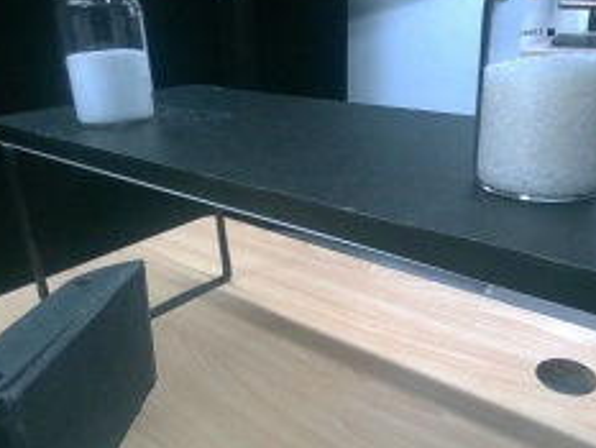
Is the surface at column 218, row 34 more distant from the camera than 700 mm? Yes
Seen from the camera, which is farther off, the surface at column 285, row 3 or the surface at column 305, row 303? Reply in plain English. the surface at column 285, row 3
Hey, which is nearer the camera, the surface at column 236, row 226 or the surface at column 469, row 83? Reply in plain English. It's the surface at column 236, row 226.
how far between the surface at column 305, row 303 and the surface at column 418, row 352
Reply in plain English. Around 151 mm, point to point.
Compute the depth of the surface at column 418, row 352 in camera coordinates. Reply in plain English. That's 523 mm.
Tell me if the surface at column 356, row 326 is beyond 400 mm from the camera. Yes
